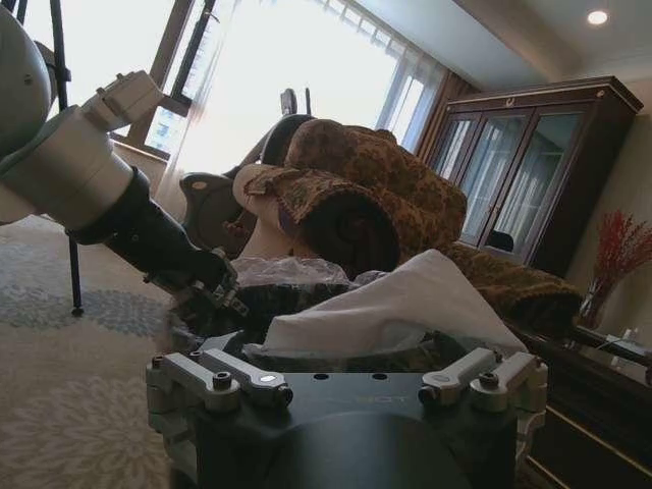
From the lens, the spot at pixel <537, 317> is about 144 cm away.
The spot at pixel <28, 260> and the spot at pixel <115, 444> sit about 106 cm from each other.
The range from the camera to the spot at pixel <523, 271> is 154 cm.
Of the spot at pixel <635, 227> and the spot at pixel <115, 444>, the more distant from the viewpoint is the spot at pixel <635, 227>.
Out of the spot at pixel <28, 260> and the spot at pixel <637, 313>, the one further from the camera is the spot at pixel <637, 313>.
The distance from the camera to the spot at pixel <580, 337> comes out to 166 cm.
